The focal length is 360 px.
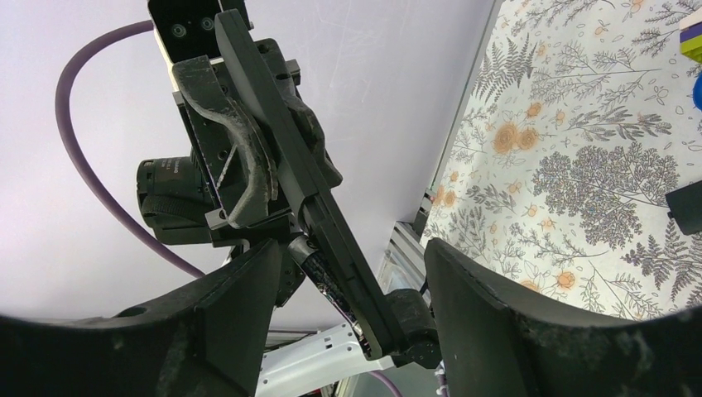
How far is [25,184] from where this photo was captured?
21.57 inches

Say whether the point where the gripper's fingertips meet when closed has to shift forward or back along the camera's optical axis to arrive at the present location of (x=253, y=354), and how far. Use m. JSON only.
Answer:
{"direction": "back", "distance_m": 0.039}

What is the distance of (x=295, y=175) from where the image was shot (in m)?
0.12

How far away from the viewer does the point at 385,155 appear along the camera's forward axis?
0.71 meters

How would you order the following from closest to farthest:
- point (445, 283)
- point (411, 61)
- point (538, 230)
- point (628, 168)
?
1. point (445, 283)
2. point (628, 168)
3. point (538, 230)
4. point (411, 61)

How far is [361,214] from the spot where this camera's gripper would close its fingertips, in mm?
592

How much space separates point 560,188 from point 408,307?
0.747 feet

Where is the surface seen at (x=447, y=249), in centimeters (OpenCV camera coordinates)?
(3.3, 1.6, 12.5)

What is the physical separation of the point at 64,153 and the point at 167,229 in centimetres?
42.3

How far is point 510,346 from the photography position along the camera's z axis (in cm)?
6.9

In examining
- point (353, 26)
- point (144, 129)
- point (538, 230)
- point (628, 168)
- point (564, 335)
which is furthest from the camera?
point (353, 26)

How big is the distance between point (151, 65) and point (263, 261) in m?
0.55

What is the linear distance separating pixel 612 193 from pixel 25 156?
2.557ft

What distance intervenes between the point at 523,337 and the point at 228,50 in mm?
144

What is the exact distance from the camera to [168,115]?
1.862ft

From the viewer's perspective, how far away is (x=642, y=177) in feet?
1.09

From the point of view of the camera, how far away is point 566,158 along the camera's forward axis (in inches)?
16.16

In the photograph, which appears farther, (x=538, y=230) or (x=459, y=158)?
(x=459, y=158)

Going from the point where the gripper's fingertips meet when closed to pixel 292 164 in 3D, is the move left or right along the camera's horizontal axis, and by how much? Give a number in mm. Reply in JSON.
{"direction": "left", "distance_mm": 20}

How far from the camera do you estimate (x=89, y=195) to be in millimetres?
580

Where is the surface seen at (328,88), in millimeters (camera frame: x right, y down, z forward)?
(-46, -200, 628)

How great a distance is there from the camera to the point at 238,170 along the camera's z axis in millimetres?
180

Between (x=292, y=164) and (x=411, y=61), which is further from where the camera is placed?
(x=411, y=61)

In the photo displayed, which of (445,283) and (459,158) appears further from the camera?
(459,158)

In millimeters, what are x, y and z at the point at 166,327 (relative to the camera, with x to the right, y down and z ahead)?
(-33, 22, 62)

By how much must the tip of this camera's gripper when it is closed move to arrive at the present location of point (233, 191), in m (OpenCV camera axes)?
(-0.063, -0.024, 0.040)

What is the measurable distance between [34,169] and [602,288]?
77.4cm
